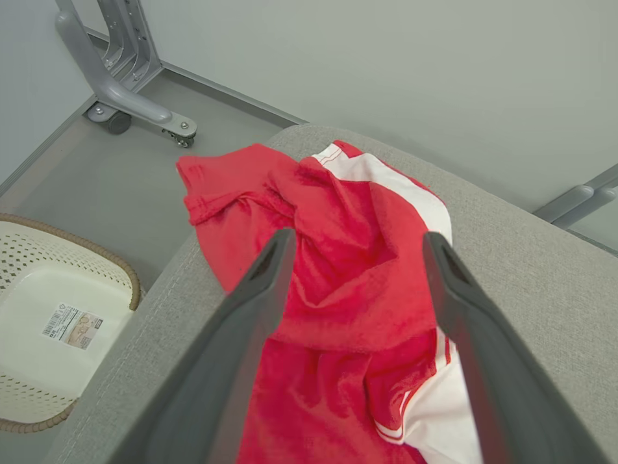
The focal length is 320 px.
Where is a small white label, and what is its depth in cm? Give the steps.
Pixel: (73, 327)
Edge pixels: (51, 318), (94, 334)
Size in the image = √((94 − 51)² + (334 − 318)²) = 46 px
Real size ≈ 7.4 cm
Distance from the camera = focal length × real size ÷ size in the image = 320 × 7.4 ÷ 46 = 51.5 cm
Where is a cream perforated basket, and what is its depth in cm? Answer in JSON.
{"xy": [35, 294], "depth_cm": 48.6}
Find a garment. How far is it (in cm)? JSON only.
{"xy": [358, 375], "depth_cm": 20.0}
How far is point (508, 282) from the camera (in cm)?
29.9
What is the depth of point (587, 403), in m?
0.264
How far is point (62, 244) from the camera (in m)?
0.467
